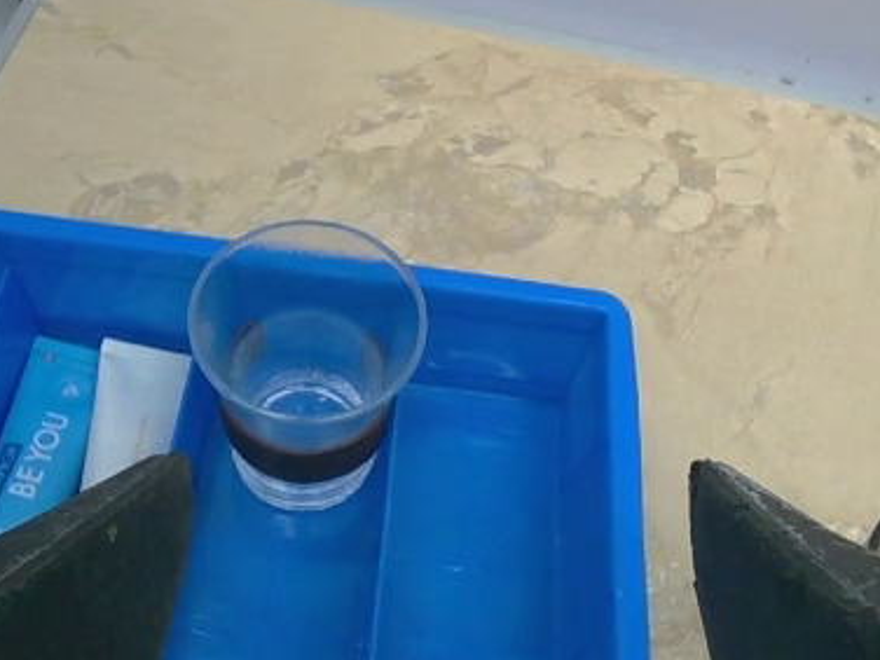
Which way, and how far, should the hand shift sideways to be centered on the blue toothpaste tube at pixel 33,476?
left 0.170 m

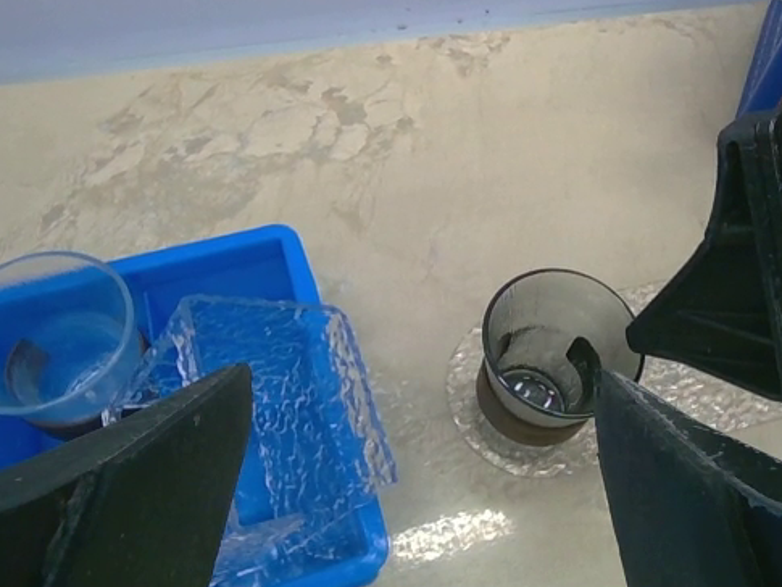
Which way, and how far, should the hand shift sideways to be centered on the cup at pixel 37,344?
left 0.215 m

